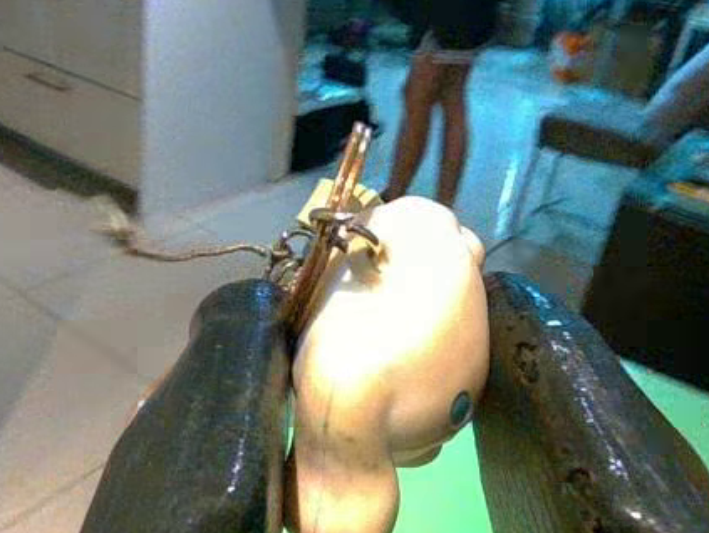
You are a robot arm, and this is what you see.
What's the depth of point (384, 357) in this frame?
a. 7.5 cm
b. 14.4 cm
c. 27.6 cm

a

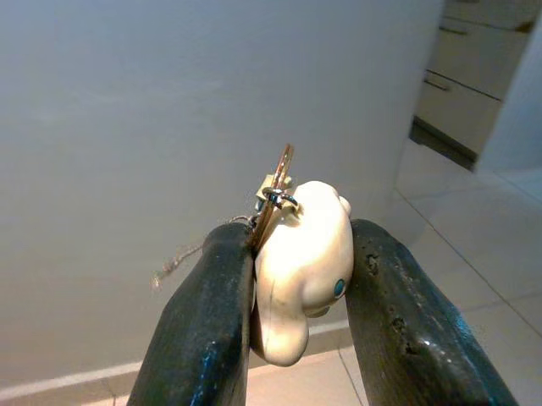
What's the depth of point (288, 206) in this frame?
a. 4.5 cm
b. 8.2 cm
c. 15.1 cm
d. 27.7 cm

b

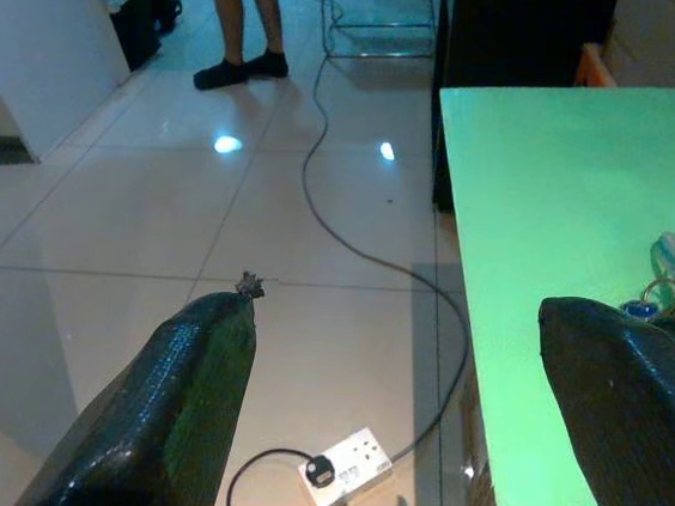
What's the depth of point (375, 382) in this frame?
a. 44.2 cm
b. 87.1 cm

b

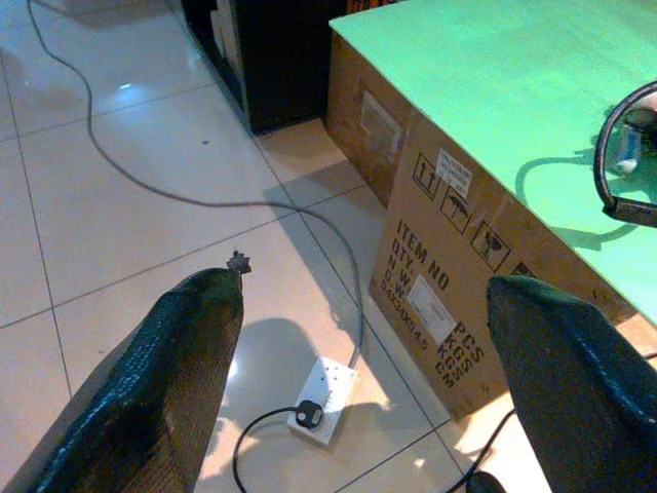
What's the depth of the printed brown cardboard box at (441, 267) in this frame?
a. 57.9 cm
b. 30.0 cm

a

